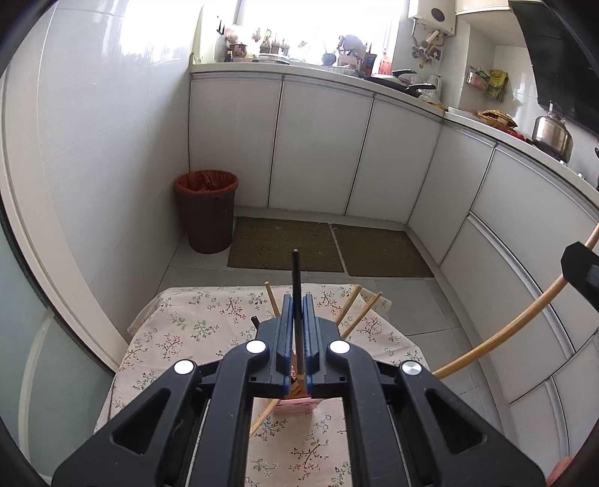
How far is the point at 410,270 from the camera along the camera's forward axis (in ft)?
3.46

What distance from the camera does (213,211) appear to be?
2.693ft

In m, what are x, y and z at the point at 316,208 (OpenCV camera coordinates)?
(0.089, -0.194, 1.178)

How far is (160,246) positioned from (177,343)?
0.53 m

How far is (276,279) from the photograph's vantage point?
35.28 inches

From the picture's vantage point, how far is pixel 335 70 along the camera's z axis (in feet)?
3.63

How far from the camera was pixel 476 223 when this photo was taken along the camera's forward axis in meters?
0.73

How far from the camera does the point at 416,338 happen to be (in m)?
0.74

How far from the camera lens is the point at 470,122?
2.230 feet

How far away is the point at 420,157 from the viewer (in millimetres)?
1009

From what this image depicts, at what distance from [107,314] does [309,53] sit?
169.2 centimetres

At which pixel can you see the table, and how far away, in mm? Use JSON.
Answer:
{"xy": [210, 326], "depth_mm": 402}

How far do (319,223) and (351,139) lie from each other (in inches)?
19.19

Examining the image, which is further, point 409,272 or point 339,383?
point 409,272

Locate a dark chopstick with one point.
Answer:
(295, 277)

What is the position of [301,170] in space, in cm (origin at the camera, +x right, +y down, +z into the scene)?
(0.9, -35.1, 103.6)

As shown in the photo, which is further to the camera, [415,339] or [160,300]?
[415,339]

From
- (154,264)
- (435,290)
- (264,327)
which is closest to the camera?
(264,327)

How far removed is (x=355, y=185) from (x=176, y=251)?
2.976 feet
